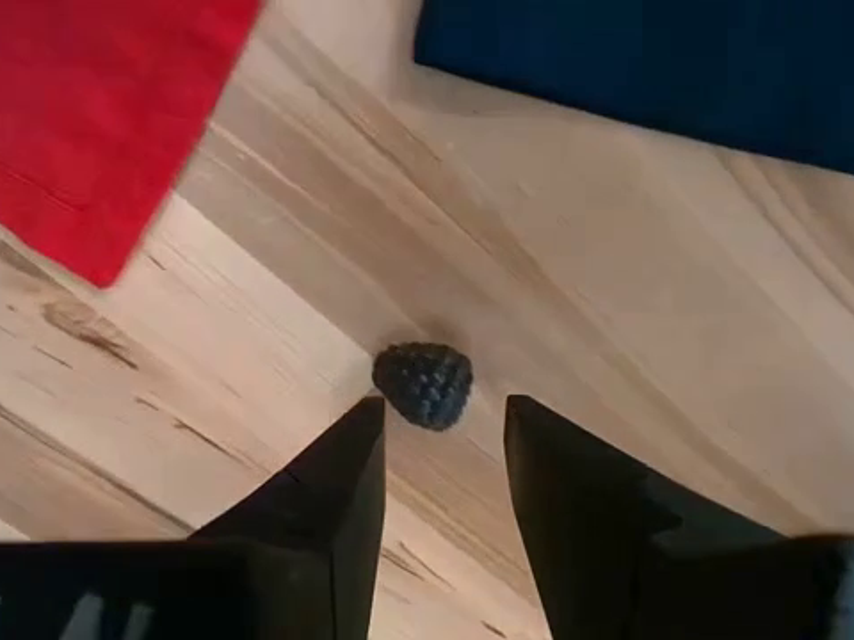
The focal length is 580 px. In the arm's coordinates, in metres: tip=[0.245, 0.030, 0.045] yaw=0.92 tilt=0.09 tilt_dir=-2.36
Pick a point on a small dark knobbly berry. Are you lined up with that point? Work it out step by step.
Small dark knobbly berry: pixel (424, 384)
Spot straight below the gripper: (454, 321)
Offset right in the picture ≈ -0.007 m
Offset up in the picture ≈ -0.012 m
Picture right, in the arm's axes = (cos(yaw), sin(yaw)) = (cos(0.92), sin(0.92)) = (0.606, 0.796)
Picture up, in the arm's axes = (-sin(yaw), cos(yaw)) = (-0.796, 0.606)
Move = offset right × picture right + offset up × picture up = -0.007 × (0.606, 0.796) + (-0.012) × (-0.796, 0.606) = (0.005, -0.013) m
Goal = tip + move = (0.245, 0.030) + (0.005, -0.013) = (0.250, 0.017) m
Distance to move = √(0.005² + (-0.013)²) = 0.014 m
Lined up (within 0.02 m)? 0.014 < 0.02, so yes
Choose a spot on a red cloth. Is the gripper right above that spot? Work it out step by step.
Red cloth: pixel (32, 107)
Spot straight below the gripper: (454, 321)
Offset right in the picture ≈ -0.108 m
Offset up in the picture ≈ 0.056 m
Picture right, in the arm's axes = (cos(yaw), sin(yaw)) = (cos(0.92), sin(0.92)) = (0.606, 0.796)
Picture up, in the arm's axes = (-sin(yaw), cos(yaw)) = (-0.796, 0.606)
Move = offset right × picture right + offset up × picture up = -0.108 × (0.606, 0.796) + 0.056 × (-0.796, 0.606) = (-0.110, -0.052) m
Goal = tip + move = (0.245, 0.030) + (-0.110, -0.052) = (0.135, -0.022) m
Distance to move = √((-0.110)² + (-0.052)²) = 0.122 m
Lined up (within 0.02 m)? 0.122 ≥ 0.02, so no
